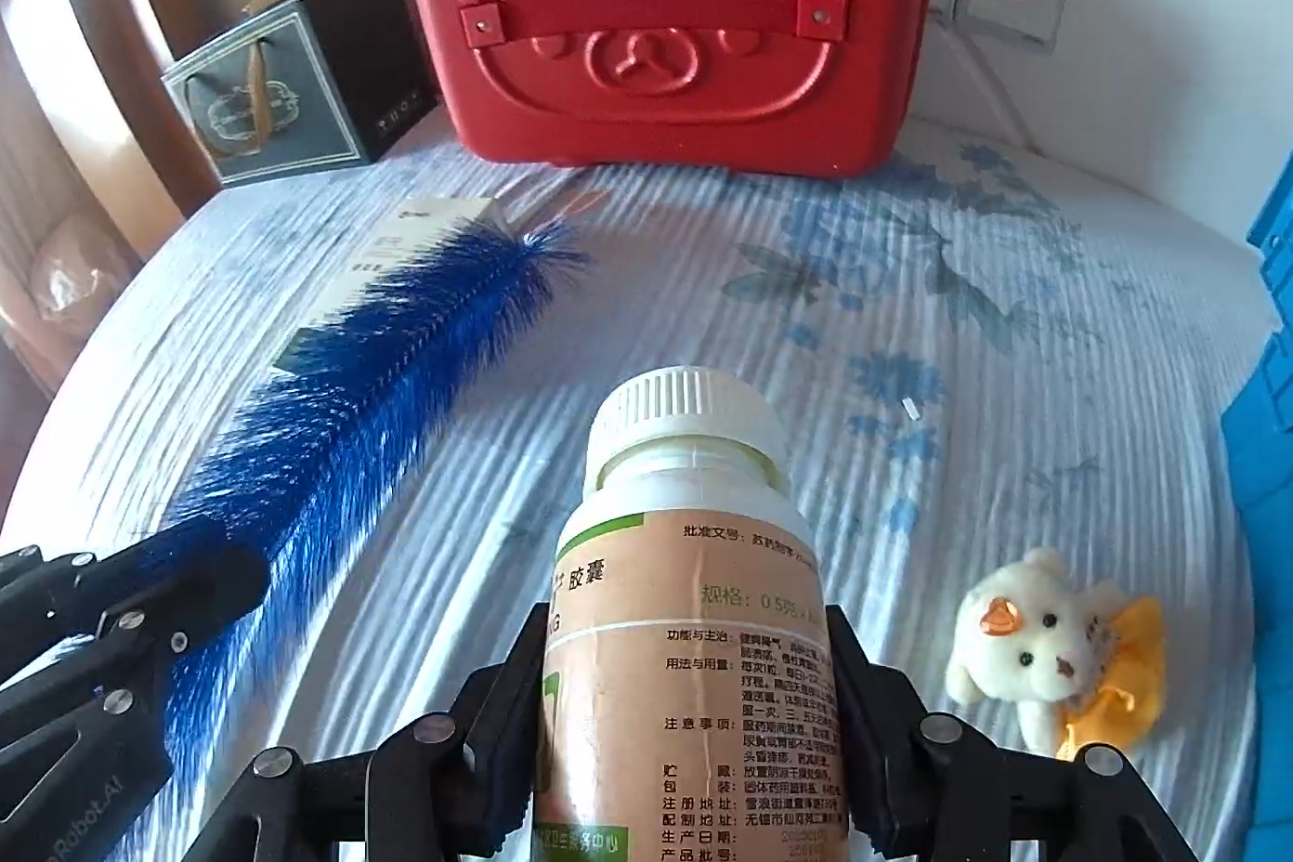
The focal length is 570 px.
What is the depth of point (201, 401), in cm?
28.4
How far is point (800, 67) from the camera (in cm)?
24.2
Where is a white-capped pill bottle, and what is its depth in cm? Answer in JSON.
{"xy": [691, 770], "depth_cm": 6.8}
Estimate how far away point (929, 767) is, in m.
0.068
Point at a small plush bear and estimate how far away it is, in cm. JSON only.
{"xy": [1037, 645], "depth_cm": 15.8}
